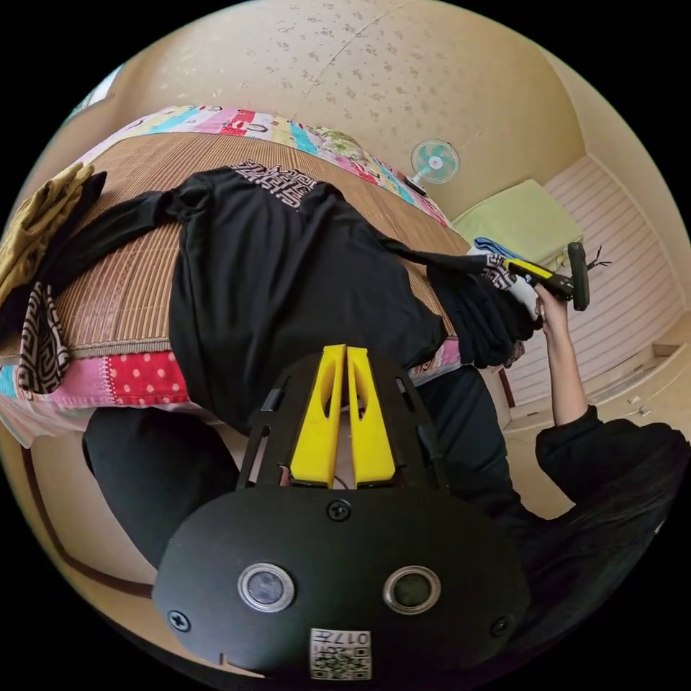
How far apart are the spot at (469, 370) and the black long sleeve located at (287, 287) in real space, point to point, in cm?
Straight line: 58.7 centimetres.
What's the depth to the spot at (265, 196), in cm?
Close to 34.3 centimetres.
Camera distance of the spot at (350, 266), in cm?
I'd estimate 39.3 centimetres.
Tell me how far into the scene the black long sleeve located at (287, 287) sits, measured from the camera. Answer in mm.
The camera is 288 millimetres from the black long sleeve located at (287, 287).
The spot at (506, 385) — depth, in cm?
237.8 centimetres.
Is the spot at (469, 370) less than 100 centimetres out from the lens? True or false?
true
